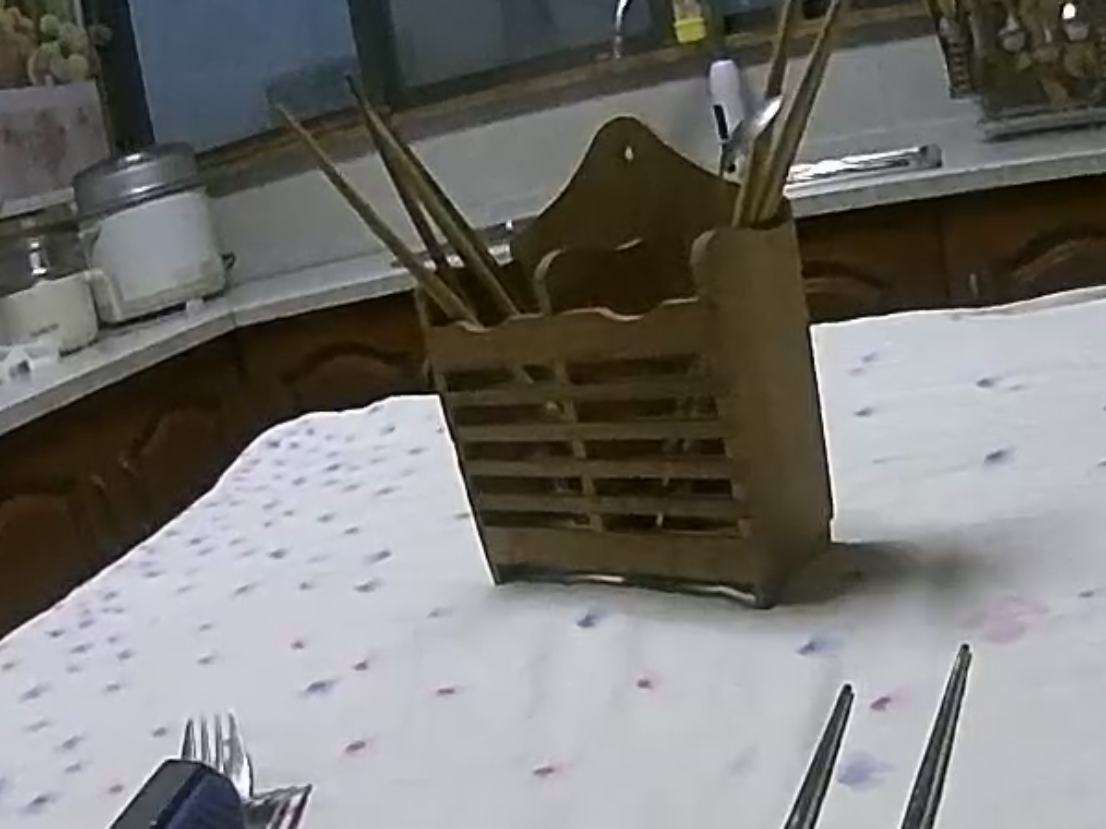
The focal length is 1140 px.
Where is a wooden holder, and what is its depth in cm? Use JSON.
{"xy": [643, 420], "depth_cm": 42.8}
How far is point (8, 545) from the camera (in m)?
1.168
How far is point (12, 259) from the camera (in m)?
1.568
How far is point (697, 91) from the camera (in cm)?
197.0
